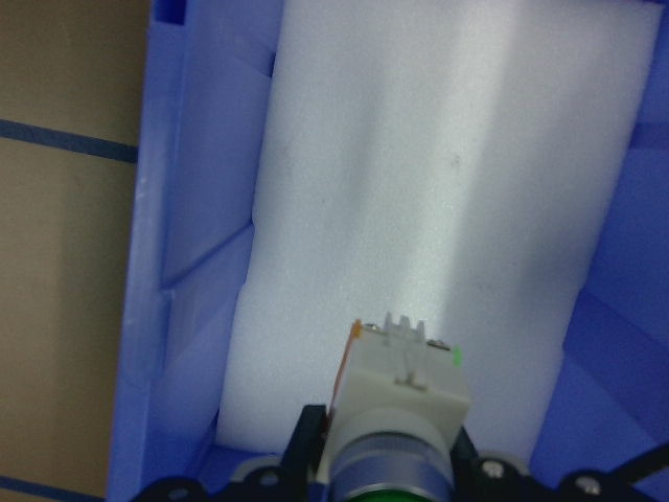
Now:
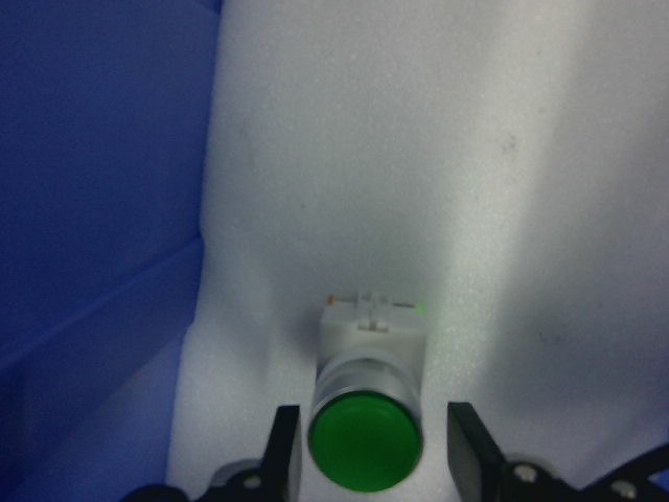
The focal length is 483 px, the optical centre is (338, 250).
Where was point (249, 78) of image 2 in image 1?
[289, 118]
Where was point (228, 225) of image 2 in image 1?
[272, 214]
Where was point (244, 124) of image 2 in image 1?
[285, 148]
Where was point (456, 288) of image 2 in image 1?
[424, 254]
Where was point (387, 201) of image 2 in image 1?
[378, 197]
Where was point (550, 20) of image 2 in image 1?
[478, 86]
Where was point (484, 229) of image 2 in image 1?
[441, 215]
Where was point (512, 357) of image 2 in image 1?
[461, 300]
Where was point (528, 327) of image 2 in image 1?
[470, 280]
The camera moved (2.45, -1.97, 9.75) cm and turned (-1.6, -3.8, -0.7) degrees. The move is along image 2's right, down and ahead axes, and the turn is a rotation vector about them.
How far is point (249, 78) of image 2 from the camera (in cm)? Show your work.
Same point in image 1: (289, 118)
Lens distortion: small
Corrected for the turn = (289, 118) rotated by (1.6, 3.8, 0.7) degrees = (323, 104)
Shift in x = 323 - 249 = 74 px
Pixels from centre = 323 - 338 = -15 px
Depth = (focal length * move right - pixels from centre * move ahead) / shift = (483 * 2.45 - (-15) * 9.75) / 74 = (1183.35 - (-146.25)) / 74 = 1329.6 / 74 = 18.0 cm
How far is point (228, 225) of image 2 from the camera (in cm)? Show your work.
Same point in image 1: (272, 214)
Lens distortion: small
Corrected for the turn = (272, 214) rotated by (1.6, 3.8, 0.7) degrees = (305, 200)
Shift in x = 305 - 228 = 77 px
Pixels from centre = 305 - 338 = -33 px
Depth = (focal length * move right - pixels from centre * move ahead) / shift = (483 * 2.45 - (-33) * 9.75) / 77 = (1183.35 - (-321.75)) / 77 = 1505.1 / 77 = 19.5 cm
